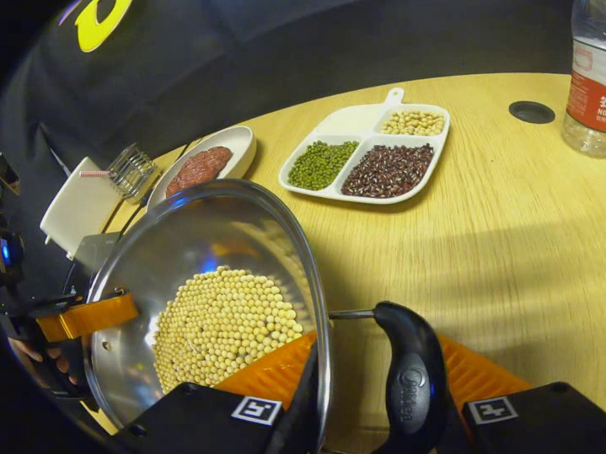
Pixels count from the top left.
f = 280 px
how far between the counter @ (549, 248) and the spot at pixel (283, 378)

17.9 cm

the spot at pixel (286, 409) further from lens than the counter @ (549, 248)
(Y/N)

N

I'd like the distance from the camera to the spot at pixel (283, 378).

9.2 cm

